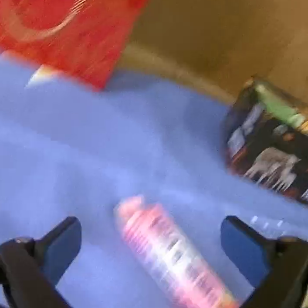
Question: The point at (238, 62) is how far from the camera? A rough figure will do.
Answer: 48 cm

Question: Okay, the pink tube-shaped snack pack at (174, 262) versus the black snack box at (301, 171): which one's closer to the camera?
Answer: the pink tube-shaped snack pack

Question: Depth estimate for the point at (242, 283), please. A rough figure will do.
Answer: 24 cm

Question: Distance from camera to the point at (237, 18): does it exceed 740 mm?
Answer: nope

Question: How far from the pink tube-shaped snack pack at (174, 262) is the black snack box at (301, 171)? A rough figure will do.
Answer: 21 cm

